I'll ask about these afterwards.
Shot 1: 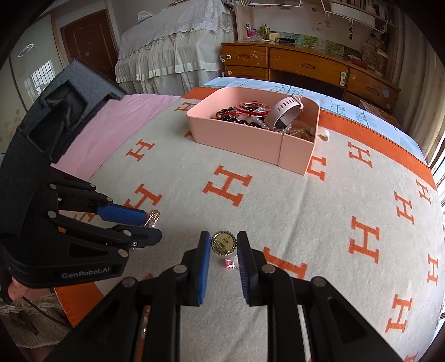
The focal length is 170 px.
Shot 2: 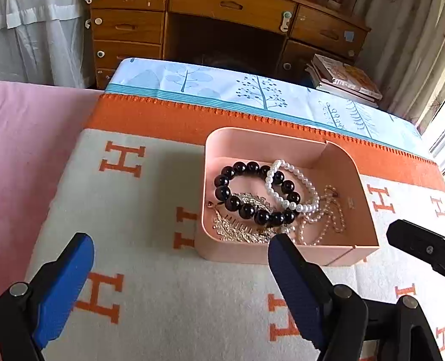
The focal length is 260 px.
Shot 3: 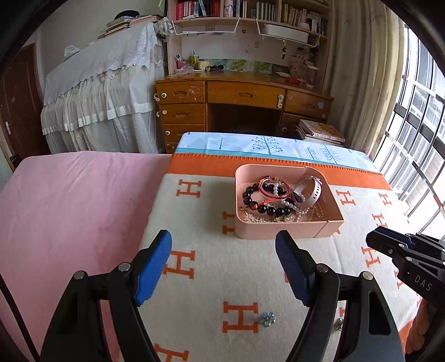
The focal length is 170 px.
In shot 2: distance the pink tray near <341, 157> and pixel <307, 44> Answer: approx. 85.5 cm
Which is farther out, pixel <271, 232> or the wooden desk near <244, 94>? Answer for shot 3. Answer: the wooden desk near <244, 94>
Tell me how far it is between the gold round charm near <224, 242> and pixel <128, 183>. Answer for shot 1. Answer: approx. 17.2 cm
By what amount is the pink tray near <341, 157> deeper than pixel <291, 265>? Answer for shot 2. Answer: approx. 19.3 cm
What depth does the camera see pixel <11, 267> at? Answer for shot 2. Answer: approx. 26.7 cm
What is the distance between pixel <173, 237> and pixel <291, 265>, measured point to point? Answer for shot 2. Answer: approx. 15.6 cm
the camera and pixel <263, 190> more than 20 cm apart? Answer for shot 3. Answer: yes
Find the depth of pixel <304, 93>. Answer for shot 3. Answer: approx. 85.1 cm
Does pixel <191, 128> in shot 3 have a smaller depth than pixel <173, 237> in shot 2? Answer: no
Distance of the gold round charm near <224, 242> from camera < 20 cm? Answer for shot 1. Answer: yes
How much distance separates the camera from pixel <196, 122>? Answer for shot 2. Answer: approx. 32.6 cm
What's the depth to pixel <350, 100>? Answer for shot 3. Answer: approx. 68.6 cm
